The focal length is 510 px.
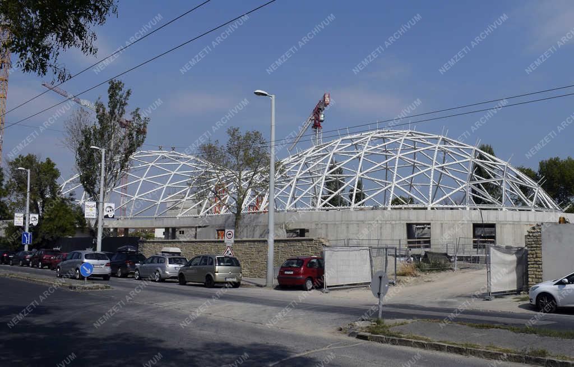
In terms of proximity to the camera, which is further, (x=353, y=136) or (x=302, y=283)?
(x=353, y=136)

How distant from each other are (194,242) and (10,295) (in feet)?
66.9

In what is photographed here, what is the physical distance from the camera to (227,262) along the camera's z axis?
2656 centimetres

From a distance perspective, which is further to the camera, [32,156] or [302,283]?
[32,156]

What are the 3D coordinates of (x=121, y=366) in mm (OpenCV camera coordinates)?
(-2659, 2937, 8227)

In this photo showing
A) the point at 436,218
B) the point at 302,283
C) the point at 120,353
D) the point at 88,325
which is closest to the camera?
the point at 120,353

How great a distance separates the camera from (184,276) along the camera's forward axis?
27969 millimetres

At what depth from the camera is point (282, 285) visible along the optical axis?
25719mm

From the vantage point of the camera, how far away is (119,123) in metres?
44.1

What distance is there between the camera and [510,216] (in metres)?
42.2

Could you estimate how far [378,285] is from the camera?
12.8 m

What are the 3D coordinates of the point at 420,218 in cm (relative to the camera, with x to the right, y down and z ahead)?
(1067, 281, 4106)

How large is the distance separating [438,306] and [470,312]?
2.32 m

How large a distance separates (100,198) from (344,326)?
98.6 feet

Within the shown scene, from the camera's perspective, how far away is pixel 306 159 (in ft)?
191

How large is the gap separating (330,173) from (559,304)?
39.9 meters

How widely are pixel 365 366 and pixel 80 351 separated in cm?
516

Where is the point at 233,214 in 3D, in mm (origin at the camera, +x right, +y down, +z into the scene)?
(-4778, 2777, 45750)

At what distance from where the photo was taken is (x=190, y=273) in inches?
1086

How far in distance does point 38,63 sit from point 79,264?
770 inches

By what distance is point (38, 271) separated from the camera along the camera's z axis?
36406mm

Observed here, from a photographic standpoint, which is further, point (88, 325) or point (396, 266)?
point (396, 266)

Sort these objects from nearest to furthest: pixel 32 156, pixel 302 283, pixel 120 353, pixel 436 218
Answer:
1. pixel 120 353
2. pixel 302 283
3. pixel 436 218
4. pixel 32 156
